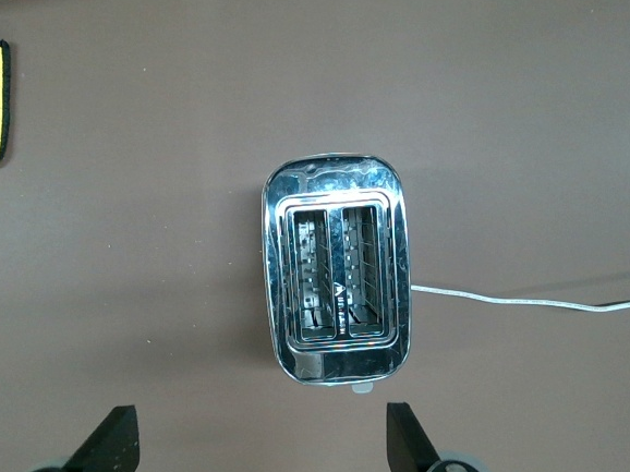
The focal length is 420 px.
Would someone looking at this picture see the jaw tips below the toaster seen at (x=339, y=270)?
Yes.

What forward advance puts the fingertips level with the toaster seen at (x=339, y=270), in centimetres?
Approximately 28.6 cm.

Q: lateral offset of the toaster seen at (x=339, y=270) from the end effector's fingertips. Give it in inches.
That's 2.6 in right.

